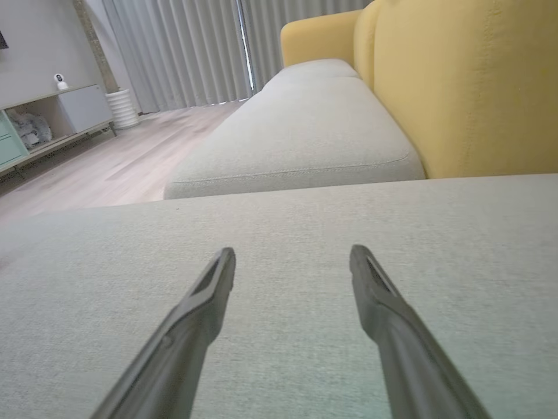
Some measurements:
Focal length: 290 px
Compare the depth of pixel (212, 113) and pixel (551, 185); which is closer to the camera? Pixel (551, 185)
So which is further, pixel (77, 134) or pixel (81, 167)? Pixel (77, 134)
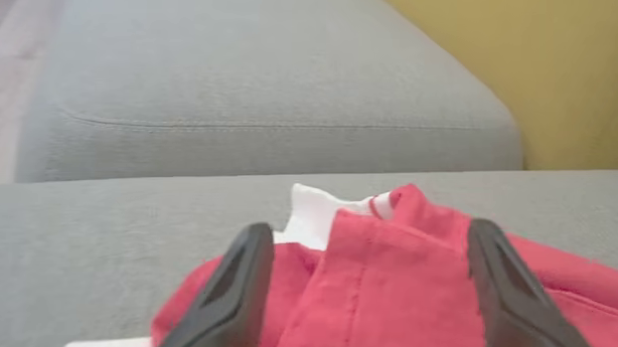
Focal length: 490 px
Compare the depth of pixel (242, 123) and pixel (201, 317); which is closer to the camera? Pixel (201, 317)
So which is further, pixel (71, 49) or pixel (488, 208)? Pixel (71, 49)
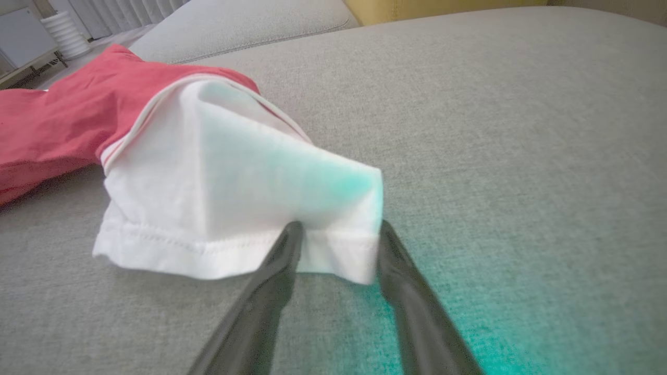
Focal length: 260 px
So which is further, pixel (117, 157) or pixel (292, 92)? Pixel (292, 92)
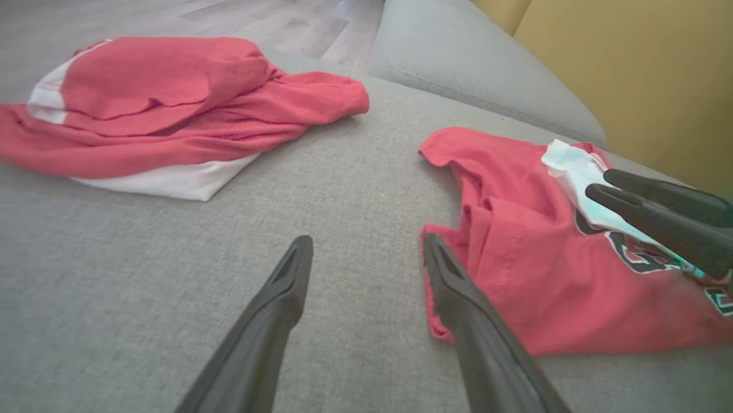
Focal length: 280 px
So which is further, pixel (357, 180) or pixel (573, 331)? Pixel (357, 180)
